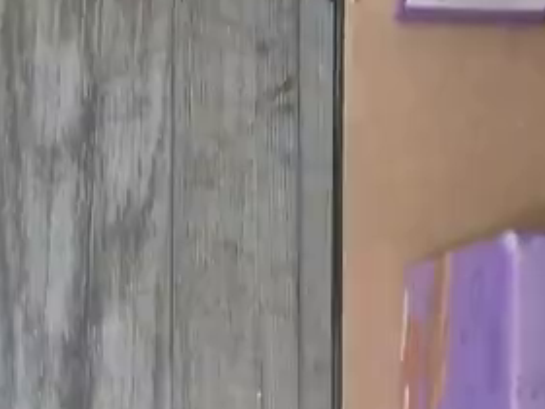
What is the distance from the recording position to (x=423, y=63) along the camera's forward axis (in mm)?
368

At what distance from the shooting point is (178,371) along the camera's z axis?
0.431m

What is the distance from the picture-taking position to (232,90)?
439 mm

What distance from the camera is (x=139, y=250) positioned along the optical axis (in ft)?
1.427

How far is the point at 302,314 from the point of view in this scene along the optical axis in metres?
0.431

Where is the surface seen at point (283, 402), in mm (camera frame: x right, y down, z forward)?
(4, 72, 429)

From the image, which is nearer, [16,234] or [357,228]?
[357,228]

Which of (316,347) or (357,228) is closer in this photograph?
(357,228)

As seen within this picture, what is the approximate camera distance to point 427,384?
0.843 ft

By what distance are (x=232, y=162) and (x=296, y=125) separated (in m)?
0.028

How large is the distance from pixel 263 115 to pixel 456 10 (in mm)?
108

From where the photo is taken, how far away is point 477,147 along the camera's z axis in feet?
1.197

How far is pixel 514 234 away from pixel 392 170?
0.663 ft

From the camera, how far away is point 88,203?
437 millimetres

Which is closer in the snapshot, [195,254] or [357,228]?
[357,228]

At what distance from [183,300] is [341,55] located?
0.116 m

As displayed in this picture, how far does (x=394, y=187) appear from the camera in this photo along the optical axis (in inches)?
14.38

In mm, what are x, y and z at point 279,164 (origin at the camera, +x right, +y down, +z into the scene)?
(3, -15, 436)

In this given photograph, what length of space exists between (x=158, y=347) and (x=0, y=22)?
134mm

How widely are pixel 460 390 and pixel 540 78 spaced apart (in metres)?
0.183

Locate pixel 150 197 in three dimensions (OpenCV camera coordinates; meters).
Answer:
(-0.045, -0.003, 0.437)
